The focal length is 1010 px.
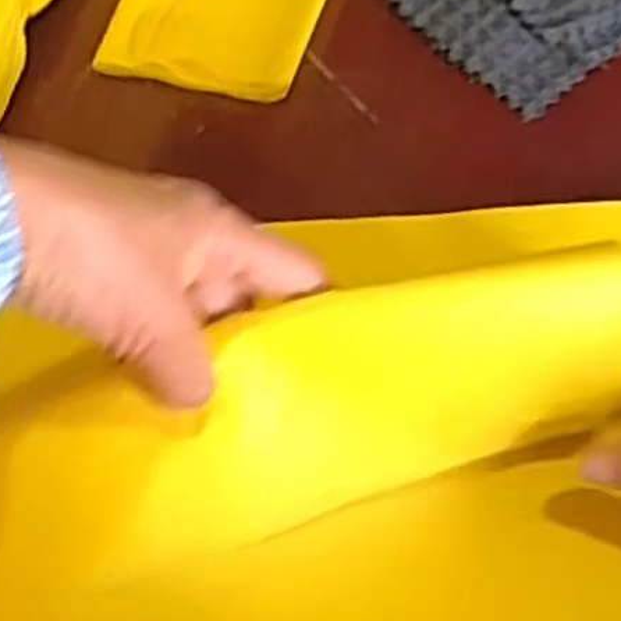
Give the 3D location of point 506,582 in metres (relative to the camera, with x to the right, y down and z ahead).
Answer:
(0.081, 0.113, 0.408)

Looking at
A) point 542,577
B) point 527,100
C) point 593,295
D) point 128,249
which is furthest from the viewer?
point 527,100

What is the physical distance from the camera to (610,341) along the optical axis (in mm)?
373

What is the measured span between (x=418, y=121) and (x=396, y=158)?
2.3 centimetres

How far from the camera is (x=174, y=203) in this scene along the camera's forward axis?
13.14 inches

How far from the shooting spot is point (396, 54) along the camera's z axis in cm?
56.2

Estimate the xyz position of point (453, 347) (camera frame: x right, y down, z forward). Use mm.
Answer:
(54, 14, 383)

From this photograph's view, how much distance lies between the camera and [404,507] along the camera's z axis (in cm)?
40.7

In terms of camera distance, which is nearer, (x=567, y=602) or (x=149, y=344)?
(x=149, y=344)

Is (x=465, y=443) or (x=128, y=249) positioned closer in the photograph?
(x=128, y=249)

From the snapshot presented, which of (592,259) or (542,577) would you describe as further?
(542,577)

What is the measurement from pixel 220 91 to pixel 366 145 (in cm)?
8.3

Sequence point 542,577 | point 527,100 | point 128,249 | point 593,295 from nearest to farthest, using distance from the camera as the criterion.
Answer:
point 128,249
point 593,295
point 542,577
point 527,100

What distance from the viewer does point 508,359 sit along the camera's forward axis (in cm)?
38.2

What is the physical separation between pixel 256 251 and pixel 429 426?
97 millimetres

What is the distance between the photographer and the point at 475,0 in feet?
1.838

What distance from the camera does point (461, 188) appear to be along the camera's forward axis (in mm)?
529

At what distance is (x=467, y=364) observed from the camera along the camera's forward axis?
15.10 inches

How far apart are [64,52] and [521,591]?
381 millimetres

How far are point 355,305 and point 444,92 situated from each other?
20.9cm

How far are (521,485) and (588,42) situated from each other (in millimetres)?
258

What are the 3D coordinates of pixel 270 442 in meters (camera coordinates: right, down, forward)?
(-0.015, 0.050, 0.380)

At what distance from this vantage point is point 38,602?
1.267 ft
